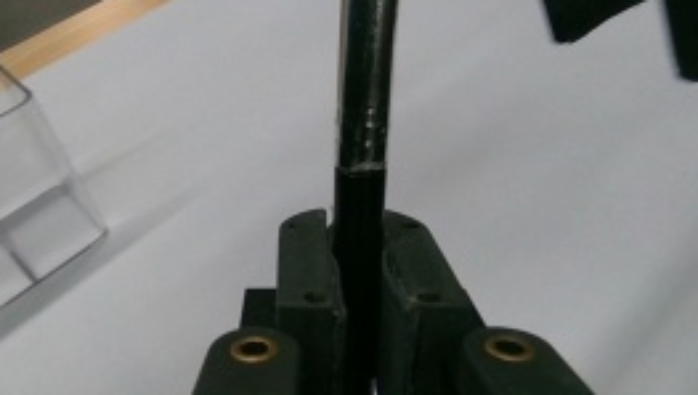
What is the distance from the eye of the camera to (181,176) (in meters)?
0.306

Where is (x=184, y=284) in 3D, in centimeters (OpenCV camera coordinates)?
(-7.6, 4.0, 25.7)

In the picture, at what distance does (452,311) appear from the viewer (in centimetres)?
7.8

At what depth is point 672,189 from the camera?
0.275 metres

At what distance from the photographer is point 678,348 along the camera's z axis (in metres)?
0.222

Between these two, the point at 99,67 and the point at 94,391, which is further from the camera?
the point at 99,67

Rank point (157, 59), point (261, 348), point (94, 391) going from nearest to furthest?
point (261, 348)
point (94, 391)
point (157, 59)

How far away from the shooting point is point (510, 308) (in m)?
0.239

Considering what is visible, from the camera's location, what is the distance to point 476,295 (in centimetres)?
24.3

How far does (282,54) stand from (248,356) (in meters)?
0.334

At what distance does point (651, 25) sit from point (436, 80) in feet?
0.438

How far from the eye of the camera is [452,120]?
1.054ft

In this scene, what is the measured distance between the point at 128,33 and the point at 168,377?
29.0cm

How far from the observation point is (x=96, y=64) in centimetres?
39.1

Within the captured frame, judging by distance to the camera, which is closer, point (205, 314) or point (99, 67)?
point (205, 314)

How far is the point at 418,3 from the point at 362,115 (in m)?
0.349

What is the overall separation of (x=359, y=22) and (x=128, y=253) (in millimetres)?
226

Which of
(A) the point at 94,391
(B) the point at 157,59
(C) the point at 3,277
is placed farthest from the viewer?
(B) the point at 157,59

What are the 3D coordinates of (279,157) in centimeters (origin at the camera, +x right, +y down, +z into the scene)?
(-3.8, -2.1, 31.2)

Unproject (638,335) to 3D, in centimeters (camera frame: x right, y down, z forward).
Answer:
(10.8, 5.2, 22.6)

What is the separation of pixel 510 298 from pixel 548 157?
8.8 centimetres

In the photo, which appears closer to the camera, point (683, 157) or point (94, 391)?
point (94, 391)

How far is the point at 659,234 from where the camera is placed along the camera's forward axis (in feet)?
0.849
